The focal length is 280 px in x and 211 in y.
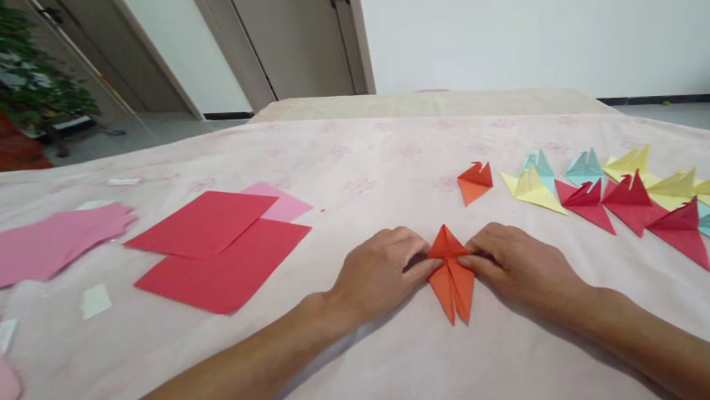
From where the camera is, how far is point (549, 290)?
25.0cm

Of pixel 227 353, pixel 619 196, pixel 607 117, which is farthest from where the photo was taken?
pixel 607 117

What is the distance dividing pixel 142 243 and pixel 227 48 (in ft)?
5.724

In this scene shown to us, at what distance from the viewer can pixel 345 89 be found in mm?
2173

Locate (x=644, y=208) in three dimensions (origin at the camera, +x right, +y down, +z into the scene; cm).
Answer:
(39.8, 2.1, 33.8)

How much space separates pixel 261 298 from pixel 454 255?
222mm

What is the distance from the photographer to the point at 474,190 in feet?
1.411

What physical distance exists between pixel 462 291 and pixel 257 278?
235mm

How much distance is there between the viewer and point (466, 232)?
1.212 feet

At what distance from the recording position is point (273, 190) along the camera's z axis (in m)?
0.533

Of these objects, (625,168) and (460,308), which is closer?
(460,308)

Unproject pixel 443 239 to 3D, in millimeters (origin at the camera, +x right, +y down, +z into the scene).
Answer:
(99, 57, 317)

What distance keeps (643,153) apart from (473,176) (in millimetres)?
267

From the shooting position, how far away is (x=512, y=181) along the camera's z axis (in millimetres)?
429

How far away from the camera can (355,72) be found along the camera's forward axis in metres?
2.033

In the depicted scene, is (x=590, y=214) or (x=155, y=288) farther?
(x=155, y=288)

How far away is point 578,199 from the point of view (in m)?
0.356

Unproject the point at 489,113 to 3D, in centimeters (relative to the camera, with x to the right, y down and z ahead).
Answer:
(34.5, -29.0, 64.3)

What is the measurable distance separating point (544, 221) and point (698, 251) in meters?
0.166

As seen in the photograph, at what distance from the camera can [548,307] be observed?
0.252 m

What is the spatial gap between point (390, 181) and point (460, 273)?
0.232 metres

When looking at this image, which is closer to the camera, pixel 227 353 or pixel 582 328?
pixel 582 328

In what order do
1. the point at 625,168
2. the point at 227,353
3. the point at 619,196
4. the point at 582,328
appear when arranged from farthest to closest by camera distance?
the point at 625,168
the point at 619,196
the point at 227,353
the point at 582,328
